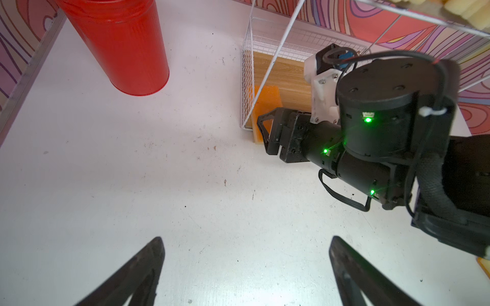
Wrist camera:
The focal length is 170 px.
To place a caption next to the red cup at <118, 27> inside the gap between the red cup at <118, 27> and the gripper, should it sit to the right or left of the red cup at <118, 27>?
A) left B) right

B) right

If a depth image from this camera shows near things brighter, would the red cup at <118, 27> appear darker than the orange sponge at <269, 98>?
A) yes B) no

B) no

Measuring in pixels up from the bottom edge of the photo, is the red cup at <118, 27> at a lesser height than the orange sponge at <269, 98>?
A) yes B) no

B) no

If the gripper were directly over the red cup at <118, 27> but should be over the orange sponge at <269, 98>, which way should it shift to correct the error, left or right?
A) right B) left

A) right

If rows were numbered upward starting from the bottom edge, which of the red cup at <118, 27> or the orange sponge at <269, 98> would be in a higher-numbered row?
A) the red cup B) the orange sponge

A) the red cup

